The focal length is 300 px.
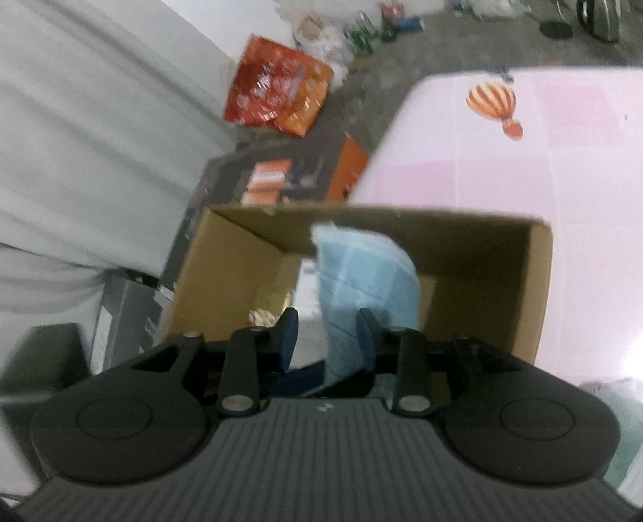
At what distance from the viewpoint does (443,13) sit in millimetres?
1069

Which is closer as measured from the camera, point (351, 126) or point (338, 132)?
point (338, 132)

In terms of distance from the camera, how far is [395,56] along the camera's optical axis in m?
1.131

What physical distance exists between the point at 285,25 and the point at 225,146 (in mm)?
812

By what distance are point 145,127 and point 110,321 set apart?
0.852 meters

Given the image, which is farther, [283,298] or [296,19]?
[296,19]

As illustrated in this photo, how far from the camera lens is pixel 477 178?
27.9 centimetres

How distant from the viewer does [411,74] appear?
1.032 metres

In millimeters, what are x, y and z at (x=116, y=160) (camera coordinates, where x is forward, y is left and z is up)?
(998, 869, 383)

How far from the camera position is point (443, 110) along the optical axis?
33.4 cm

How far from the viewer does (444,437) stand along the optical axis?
4.7 centimetres

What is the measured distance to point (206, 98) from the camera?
127.0 centimetres

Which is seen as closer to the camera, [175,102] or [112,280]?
[112,280]

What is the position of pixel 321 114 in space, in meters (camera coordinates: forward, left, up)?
(1.249, 0.014, 0.617)

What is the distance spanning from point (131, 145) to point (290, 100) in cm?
73.5

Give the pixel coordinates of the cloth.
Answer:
(366, 289)

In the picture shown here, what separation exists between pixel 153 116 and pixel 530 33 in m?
1.699

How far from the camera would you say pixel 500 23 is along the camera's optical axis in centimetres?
86.2
